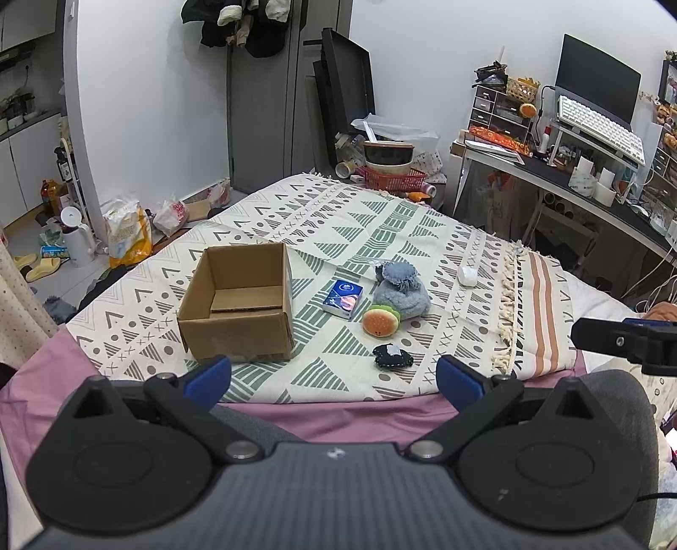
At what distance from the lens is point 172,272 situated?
633 mm

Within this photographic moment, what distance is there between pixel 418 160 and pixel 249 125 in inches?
45.17

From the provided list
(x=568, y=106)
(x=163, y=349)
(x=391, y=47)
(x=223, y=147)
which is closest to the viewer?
(x=163, y=349)

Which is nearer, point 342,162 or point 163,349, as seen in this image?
point 163,349

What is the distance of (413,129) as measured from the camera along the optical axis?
1.05 meters

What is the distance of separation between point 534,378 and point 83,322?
34.72 inches

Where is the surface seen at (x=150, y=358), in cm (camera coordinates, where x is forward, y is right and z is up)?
(46.3, -31.3, -13.0)

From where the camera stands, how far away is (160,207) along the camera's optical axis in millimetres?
1552

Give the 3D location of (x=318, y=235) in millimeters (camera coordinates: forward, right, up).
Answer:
(773, -39, 114)

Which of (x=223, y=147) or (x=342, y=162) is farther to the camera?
(x=223, y=147)

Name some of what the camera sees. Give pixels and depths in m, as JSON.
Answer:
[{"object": "small dark plush", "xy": [392, 356], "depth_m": 0.471}, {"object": "purple sheet", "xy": [339, 411], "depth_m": 0.412}, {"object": "blue tissue pack", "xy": [343, 299], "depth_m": 0.564}, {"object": "desk", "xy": [564, 180], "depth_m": 0.733}, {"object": "patterned blanket", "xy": [381, 229], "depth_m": 0.811}, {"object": "burger plush", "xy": [380, 322], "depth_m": 0.512}]

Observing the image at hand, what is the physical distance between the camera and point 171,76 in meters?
1.22

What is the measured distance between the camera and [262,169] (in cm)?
182.7

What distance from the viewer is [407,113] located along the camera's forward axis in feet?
3.97

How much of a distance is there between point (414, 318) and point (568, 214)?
89.5 centimetres

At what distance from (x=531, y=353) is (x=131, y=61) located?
6.027 feet

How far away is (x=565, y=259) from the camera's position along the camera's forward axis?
1.06m

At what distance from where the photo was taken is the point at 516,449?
0.173 feet
